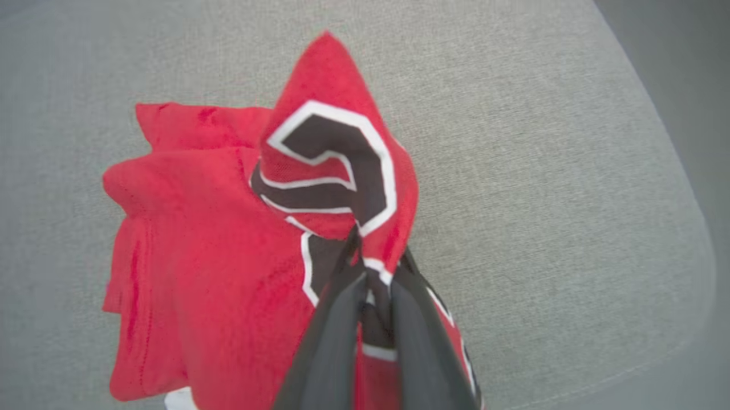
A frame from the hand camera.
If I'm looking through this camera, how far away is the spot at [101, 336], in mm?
Approximately 187 mm
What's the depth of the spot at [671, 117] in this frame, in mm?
Approximately 188 mm
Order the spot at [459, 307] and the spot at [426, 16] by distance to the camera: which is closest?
The spot at [459, 307]
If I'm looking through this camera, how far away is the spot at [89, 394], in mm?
Approximately 183 mm
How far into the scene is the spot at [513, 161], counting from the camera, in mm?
Approximately 190 mm
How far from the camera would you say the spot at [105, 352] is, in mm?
Approximately 186 mm
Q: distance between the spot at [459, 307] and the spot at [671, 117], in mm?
Approximately 205 mm
